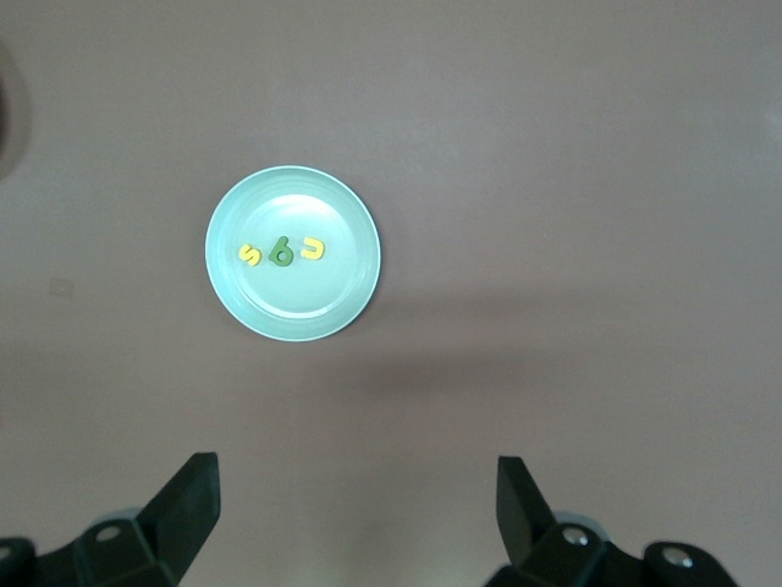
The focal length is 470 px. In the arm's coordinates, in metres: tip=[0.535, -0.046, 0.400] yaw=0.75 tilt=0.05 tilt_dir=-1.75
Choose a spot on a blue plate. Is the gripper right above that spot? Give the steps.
Blue plate: pixel (291, 235)
Where the gripper would land: (394, 297)
Offset right in the image: about -0.120 m
Offset up in the image: about 0.074 m
Image right, in the arm's axes = (cos(yaw), sin(yaw)) = (cos(0.75), sin(0.75)) = (0.732, 0.682)
Image up, in the arm's axes = (-sin(yaw), cos(yaw)) = (-0.682, 0.732)
Move = offset right * image right + offset up * image up = -0.120 * (0.732, 0.682) + 0.074 * (-0.682, 0.732) = (-0.138, -0.028) m
Goal = tip + move = (0.535, -0.046) + (-0.138, -0.028) = (0.397, -0.074) m
Distance to move = sqrt((-0.138)^2 + (-0.028)^2) = 0.141 m
Lined up (within 0.02 m)? 0.141 >= 0.02, so no
